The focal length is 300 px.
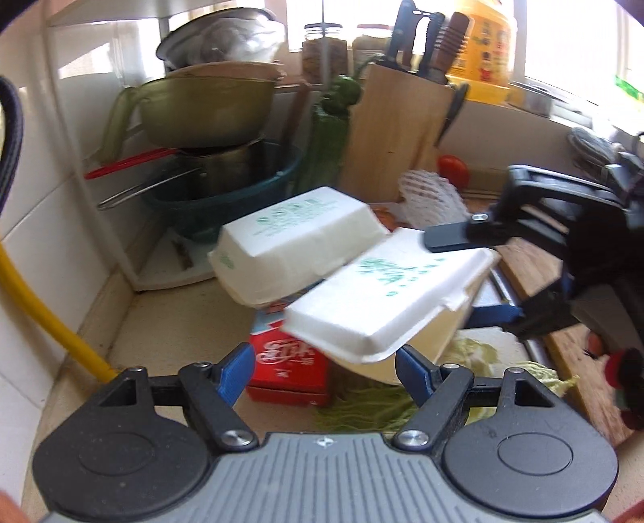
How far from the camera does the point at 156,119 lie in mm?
250

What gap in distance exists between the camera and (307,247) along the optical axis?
24.3cm

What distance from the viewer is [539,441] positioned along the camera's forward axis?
49 millimetres

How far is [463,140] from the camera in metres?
0.44

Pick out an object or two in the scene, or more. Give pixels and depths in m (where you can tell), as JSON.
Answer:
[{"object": "olive plastic jug-bowl", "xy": [201, 109], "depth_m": 0.256}, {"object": "yellow hose", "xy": [45, 313]}, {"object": "wooden knife block", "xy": [395, 137], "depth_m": 0.349}, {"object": "glossy red carton", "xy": [288, 368], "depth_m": 0.205}, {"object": "closed foam clamshell box", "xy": [294, 250], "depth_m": 0.239}]

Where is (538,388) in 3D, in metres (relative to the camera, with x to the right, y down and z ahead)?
(0.067, 0.034, 0.072)

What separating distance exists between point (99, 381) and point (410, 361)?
0.27 meters

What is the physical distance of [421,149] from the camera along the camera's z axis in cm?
35.3

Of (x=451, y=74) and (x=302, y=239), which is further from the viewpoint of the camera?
(x=451, y=74)

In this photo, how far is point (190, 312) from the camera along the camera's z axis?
11.73 inches

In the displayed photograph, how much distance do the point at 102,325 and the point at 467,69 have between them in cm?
61.3

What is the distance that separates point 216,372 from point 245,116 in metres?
0.29

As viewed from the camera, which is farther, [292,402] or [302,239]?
[302,239]

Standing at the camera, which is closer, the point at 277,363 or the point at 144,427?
the point at 144,427

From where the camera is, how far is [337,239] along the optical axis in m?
0.26

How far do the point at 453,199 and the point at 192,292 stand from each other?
33.0cm

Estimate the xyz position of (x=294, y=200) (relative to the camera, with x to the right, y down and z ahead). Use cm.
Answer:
(-3.0, -7.7, 28.9)

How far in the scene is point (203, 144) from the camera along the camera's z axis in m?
0.29
